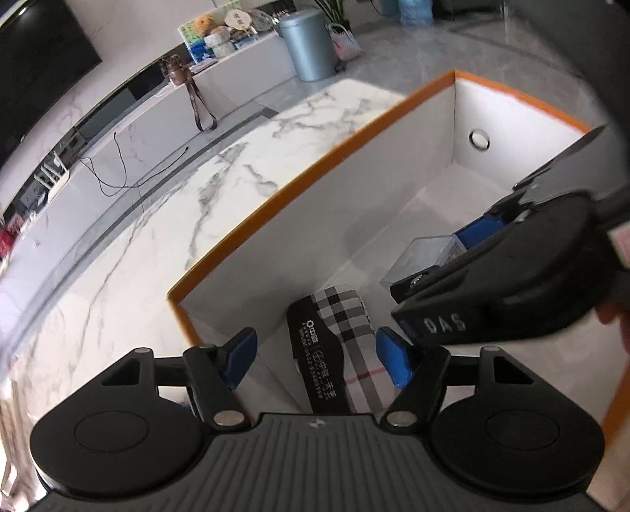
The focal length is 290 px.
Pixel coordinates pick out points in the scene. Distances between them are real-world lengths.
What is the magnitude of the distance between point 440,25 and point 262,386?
2653 millimetres

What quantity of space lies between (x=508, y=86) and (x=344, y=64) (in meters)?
0.908

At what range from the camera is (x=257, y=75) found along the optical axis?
1.363 m

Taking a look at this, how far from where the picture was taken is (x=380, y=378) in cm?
18.5

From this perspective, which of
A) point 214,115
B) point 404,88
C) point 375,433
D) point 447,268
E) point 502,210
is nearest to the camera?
point 375,433

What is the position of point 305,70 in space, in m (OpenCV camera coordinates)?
(-0.057, -1.035, 1.344)

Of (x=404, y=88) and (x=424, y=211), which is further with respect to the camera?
(x=404, y=88)

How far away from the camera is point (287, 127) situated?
42.0cm

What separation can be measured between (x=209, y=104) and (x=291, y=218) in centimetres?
150.6

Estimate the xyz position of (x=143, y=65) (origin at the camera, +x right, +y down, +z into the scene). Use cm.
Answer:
(-95.2, -108.3, 113.7)

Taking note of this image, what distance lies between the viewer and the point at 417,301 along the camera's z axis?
100 millimetres

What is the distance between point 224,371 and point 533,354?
21.7cm

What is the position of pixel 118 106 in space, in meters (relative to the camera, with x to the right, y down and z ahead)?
(-1.133, -0.892, 1.225)

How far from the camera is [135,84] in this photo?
1216 mm

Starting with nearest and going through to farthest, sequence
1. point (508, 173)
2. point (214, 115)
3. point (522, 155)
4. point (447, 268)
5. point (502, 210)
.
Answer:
point (447, 268)
point (502, 210)
point (522, 155)
point (508, 173)
point (214, 115)

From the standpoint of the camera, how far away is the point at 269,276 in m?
0.204

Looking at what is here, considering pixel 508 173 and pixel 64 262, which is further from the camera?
pixel 64 262

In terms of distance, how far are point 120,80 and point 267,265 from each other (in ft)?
5.591

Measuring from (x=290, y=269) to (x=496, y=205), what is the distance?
0.147 meters

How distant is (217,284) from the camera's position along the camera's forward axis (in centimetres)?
17.1

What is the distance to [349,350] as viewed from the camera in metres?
0.199

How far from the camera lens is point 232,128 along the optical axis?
1.321m

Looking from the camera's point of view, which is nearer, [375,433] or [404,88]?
[375,433]
